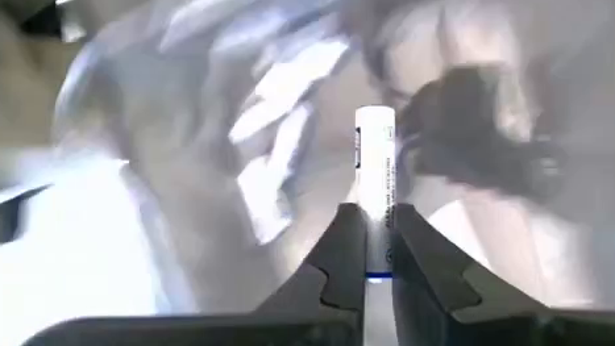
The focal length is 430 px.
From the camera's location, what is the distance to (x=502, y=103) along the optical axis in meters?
0.204

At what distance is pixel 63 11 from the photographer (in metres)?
0.294

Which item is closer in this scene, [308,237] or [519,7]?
[519,7]

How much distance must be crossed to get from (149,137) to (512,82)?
0.742 ft

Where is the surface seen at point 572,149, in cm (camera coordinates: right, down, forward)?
(13.0, -1.1, 19.8)

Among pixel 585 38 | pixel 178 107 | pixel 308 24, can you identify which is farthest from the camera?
pixel 178 107

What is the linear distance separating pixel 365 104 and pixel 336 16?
50mm

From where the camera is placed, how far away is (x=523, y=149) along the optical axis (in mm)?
206

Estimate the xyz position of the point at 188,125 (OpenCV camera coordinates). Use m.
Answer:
(-0.075, -0.031, 0.277)

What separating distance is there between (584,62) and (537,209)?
0.075 m

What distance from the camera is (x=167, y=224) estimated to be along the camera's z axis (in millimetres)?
301

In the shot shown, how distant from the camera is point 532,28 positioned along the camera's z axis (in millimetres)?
192

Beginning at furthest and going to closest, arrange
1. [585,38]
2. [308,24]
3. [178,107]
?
[178,107]
[308,24]
[585,38]

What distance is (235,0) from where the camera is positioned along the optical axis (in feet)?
0.805

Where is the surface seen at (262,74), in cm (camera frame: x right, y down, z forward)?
(-2.6, -5.8, 24.9)

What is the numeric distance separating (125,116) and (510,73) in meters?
0.241

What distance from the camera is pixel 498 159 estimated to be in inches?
8.31

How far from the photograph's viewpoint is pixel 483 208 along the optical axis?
0.219 meters

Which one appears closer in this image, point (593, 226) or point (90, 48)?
point (593, 226)

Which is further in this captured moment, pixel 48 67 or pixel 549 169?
pixel 48 67

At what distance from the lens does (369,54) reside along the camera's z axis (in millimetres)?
223

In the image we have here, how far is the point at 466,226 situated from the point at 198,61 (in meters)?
0.186

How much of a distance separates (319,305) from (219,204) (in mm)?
223
